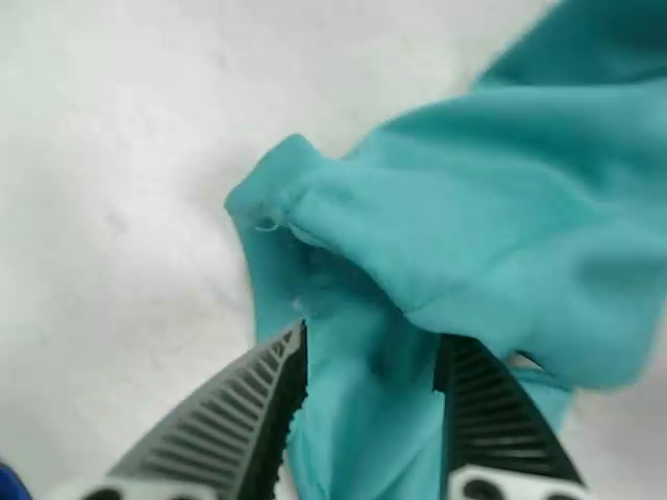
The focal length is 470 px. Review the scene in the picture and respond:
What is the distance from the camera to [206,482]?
7.8cm

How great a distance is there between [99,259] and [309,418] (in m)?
0.116

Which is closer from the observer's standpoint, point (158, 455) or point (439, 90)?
point (158, 455)

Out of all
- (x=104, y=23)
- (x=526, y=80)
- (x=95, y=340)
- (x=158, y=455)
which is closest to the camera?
(x=158, y=455)

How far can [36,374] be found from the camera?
22.9 centimetres

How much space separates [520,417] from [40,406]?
234 mm

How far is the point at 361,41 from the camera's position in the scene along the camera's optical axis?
0.179 meters

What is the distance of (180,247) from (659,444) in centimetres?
21.8

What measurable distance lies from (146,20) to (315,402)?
16.9 centimetres

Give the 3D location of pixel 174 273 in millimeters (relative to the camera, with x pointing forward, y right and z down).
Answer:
(208, -71, 10)

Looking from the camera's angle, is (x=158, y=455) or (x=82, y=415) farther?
(x=82, y=415)

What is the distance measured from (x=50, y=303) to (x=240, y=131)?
0.399ft

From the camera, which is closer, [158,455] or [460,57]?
[158,455]

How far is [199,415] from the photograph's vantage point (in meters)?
0.092

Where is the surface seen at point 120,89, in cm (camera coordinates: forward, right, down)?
(19.5, -8.9, -6.7)

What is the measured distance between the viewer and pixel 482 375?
104 millimetres

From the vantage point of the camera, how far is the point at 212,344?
21.2 centimetres

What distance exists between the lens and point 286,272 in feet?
0.618

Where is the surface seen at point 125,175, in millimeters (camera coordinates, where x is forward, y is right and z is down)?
(202, -90, -32)

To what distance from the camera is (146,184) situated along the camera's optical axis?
201mm

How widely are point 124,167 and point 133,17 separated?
0.060 m

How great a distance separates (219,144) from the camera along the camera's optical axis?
0.637 feet

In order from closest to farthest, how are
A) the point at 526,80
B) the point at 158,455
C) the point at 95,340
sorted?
the point at 158,455, the point at 526,80, the point at 95,340
